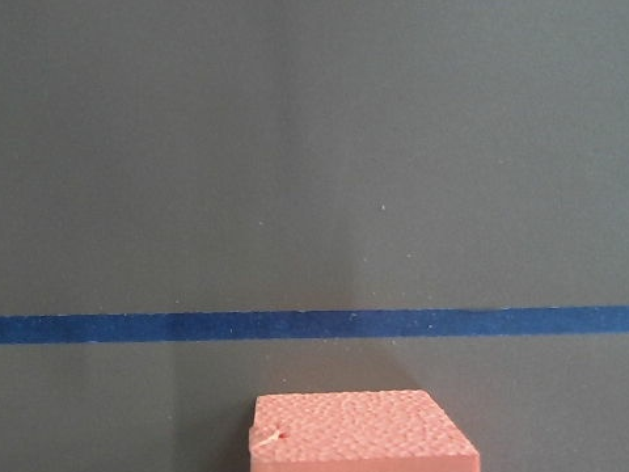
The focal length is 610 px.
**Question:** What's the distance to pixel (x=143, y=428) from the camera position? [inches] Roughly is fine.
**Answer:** Maybe 8 inches.

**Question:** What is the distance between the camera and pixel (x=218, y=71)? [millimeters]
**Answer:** 211 millimeters from the camera.

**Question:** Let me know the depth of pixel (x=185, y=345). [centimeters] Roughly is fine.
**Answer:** Looks like 21 centimeters.

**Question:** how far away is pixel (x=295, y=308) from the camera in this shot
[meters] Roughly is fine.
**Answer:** Roughly 0.21 meters from the viewpoint.

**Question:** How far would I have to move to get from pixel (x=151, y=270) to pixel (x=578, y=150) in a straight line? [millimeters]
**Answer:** Estimated: 157 millimeters.

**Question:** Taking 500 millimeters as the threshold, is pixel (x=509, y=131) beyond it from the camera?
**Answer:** no

